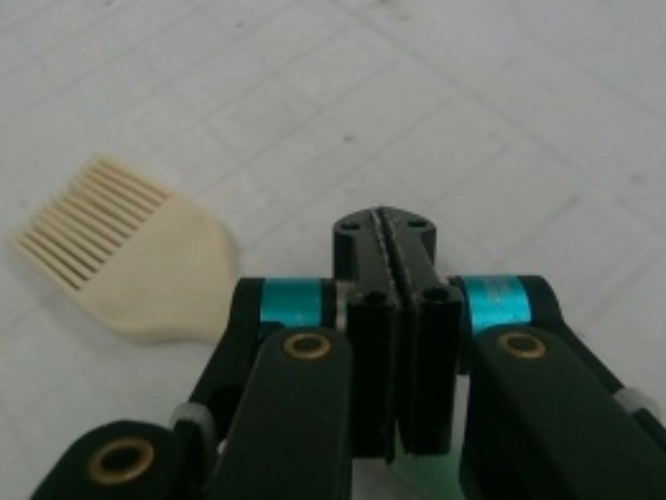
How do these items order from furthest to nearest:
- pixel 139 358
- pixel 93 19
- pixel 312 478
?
pixel 93 19 → pixel 139 358 → pixel 312 478

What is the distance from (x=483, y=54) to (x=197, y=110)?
7.6 cm

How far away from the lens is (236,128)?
0.14m

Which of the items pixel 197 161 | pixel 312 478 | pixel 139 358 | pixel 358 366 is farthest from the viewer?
pixel 197 161

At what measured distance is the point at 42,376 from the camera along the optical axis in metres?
0.11

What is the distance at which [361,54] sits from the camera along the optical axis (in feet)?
0.49

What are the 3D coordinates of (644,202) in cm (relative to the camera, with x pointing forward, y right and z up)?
(11.9, 6.6, 1.0)

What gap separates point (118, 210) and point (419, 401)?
0.290 ft

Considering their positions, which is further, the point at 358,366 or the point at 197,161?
the point at 197,161

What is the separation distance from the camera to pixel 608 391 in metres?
0.06

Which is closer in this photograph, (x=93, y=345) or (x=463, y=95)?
(x=93, y=345)

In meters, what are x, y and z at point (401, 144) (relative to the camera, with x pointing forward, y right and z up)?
(0.133, 0.016, 0.025)

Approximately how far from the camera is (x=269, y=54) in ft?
0.50

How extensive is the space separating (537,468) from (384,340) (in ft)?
0.08

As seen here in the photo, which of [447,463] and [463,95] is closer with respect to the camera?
[447,463]

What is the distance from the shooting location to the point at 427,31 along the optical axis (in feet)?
0.49

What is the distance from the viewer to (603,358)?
0.10m

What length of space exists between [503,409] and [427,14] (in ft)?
0.41

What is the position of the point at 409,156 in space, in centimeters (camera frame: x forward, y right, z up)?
(13.1, 1.8, 2.2)

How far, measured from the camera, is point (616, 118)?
13.1 cm

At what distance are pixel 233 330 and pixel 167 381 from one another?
3.8 cm

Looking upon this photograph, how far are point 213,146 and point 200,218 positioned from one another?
2.2cm

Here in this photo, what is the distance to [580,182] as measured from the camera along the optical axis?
0.12m
